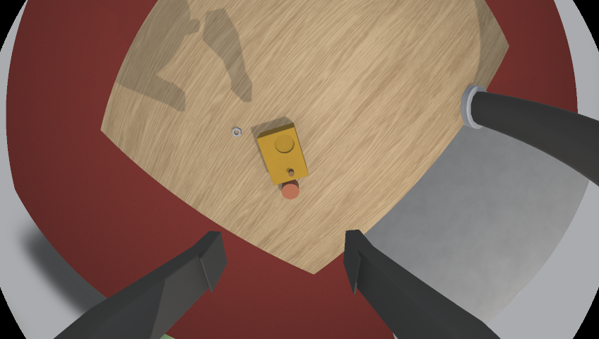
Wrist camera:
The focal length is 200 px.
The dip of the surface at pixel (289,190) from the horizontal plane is 0°.
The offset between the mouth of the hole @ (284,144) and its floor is 0.4 cm.
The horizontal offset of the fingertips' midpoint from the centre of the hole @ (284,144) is 0.4 cm.
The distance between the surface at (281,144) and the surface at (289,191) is 8.1 cm.
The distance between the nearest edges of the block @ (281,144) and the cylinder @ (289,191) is 1.2 cm.
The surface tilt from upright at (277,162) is 90°.
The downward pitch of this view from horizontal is 67°.
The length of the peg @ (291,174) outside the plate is 1.0 cm.
